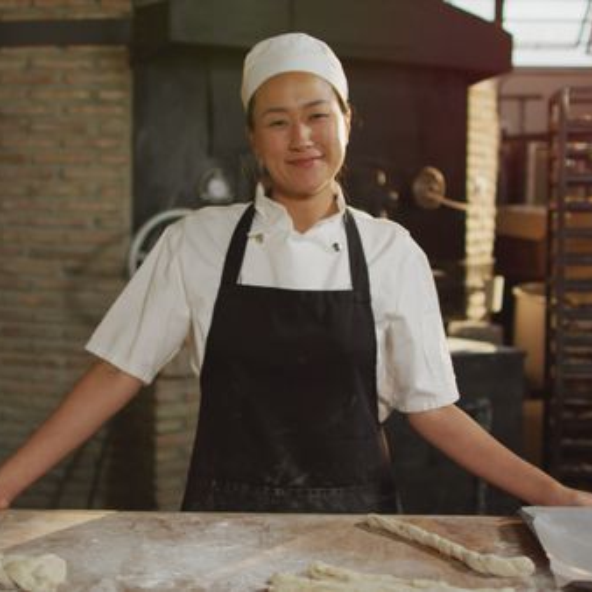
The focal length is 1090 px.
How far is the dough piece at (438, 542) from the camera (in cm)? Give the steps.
Opposite edges: (362, 522), (535, 573)
True span ≈ 27.5 cm
Span in pixels = √((535 − 362)² + (573 − 522)²) = 180 px
Depth = focal length × true span ÷ span in pixels = 1090 × 27.5 ÷ 180 = 166.5 cm
